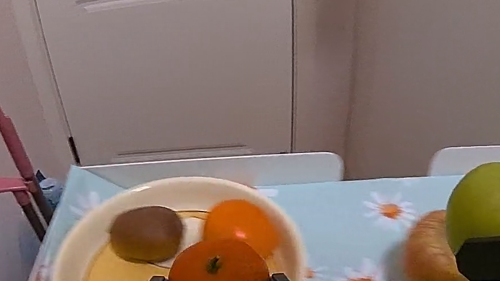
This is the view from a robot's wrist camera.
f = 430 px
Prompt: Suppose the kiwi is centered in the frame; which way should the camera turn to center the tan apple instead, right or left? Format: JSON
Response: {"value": "right"}

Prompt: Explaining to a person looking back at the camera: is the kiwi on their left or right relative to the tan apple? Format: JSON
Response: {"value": "right"}

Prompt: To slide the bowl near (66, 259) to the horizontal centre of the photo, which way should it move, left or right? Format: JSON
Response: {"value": "right"}

